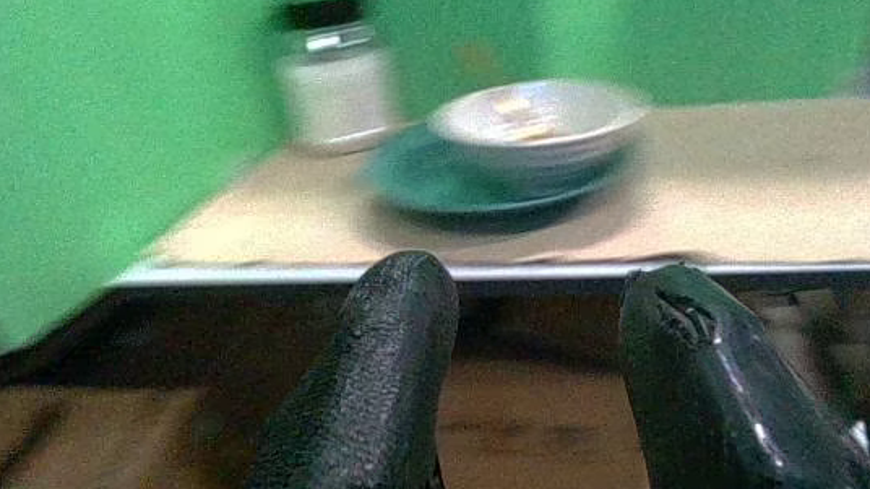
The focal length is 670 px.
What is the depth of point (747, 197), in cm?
48.7
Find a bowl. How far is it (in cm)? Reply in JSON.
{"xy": [580, 114], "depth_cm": 55.0}
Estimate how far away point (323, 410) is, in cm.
6.3
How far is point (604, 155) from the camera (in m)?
0.48
